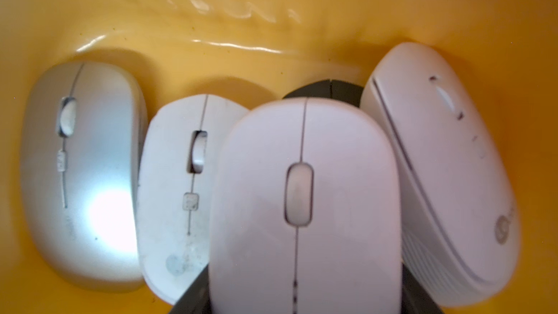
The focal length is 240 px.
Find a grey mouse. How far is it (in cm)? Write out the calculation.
Pixel: (85, 115)
Opposite edges: (80, 286), (85, 62)
Size in pixels = sqrt((85 - 80)^2 + (286 - 62)^2) = 224 px
True size: about 10.6 cm
Distance = focal length * true size / size in pixels = 240 * 10.6 / 224 = 11.4 cm
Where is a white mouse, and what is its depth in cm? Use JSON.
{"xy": [190, 125], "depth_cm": 10.9}
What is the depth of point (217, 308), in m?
0.062
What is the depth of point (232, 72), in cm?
12.1
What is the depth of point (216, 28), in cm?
11.0
